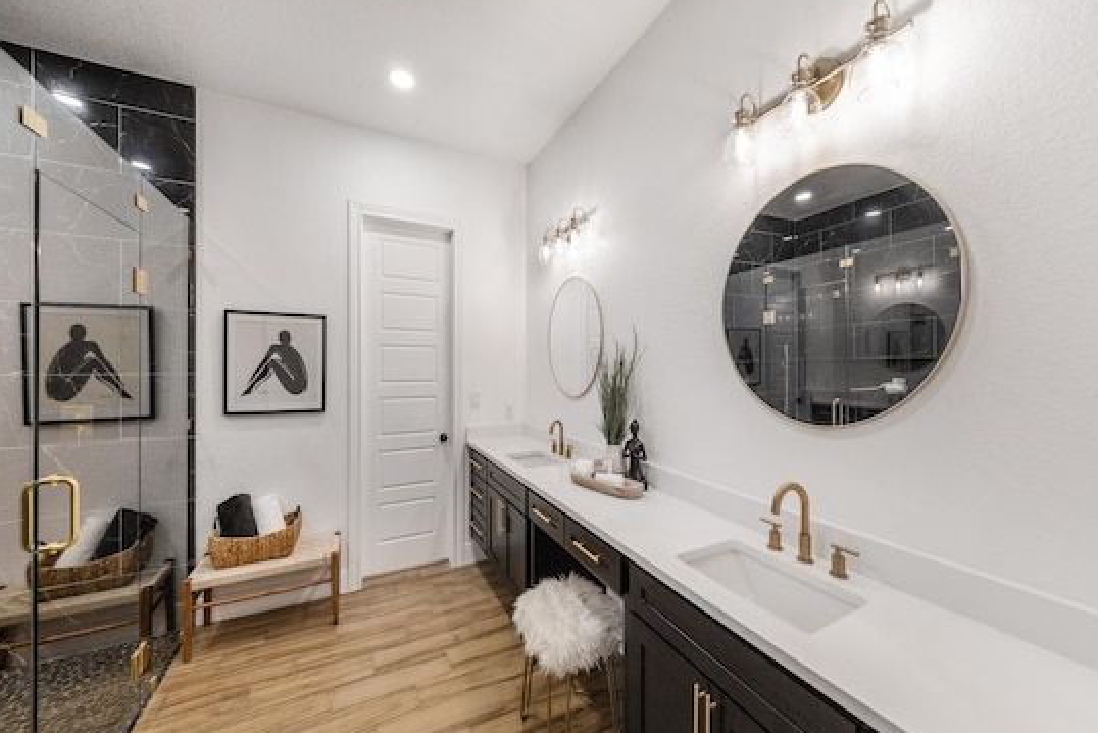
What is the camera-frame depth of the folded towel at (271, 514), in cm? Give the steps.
Edge pixels: (264, 494), (273, 533)
Physical size parallel to the image plane ≈ 23.3 cm
Apparent size = sqrt((273 - 264)^2 + (533 - 494)^2) = 40 px
Focal length ≈ 420 px
Depth = focal length * physical size / apparent size = 420 * 23.3 / 40 = 244.7 cm
